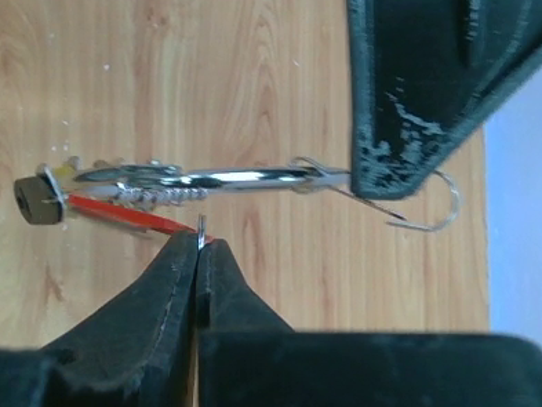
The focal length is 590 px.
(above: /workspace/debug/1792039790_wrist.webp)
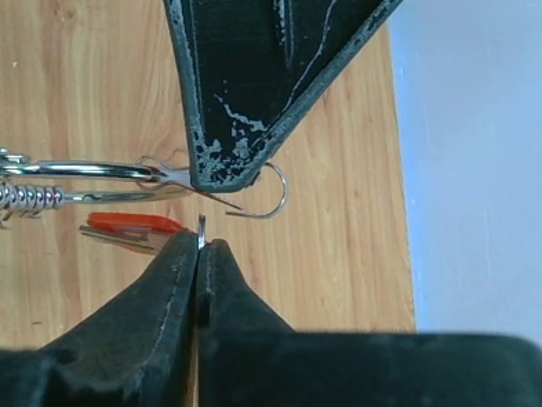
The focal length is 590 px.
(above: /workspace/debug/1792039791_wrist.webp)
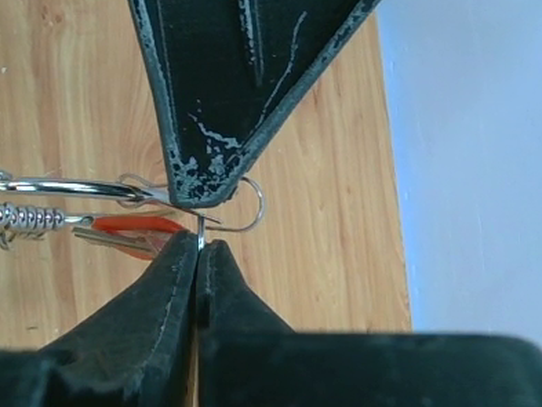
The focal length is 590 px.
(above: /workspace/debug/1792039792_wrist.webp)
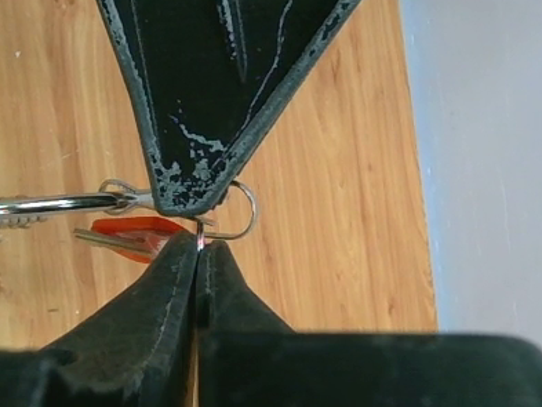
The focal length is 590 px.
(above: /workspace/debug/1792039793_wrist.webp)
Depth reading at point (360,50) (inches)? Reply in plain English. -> It's about 25.0 in away.
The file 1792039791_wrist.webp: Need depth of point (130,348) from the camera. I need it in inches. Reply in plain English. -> Somewhere near 3.1 in.
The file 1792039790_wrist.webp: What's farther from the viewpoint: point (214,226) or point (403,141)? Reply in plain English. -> It would be point (214,226).
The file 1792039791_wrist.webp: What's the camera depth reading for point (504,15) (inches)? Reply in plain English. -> Somewhere near 25.2 in.
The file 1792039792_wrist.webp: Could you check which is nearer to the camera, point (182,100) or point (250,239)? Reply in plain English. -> Going with point (182,100).
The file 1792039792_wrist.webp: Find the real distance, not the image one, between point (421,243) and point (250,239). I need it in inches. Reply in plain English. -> That's roughly 10.5 in.
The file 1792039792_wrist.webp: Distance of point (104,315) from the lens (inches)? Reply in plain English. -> Maybe 3.7 in.
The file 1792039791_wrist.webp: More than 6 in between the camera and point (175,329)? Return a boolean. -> False
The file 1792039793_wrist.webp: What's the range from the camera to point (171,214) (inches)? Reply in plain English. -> 5.2 in, roughly.
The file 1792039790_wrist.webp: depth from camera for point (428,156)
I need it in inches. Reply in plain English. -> 5.0 in or so.
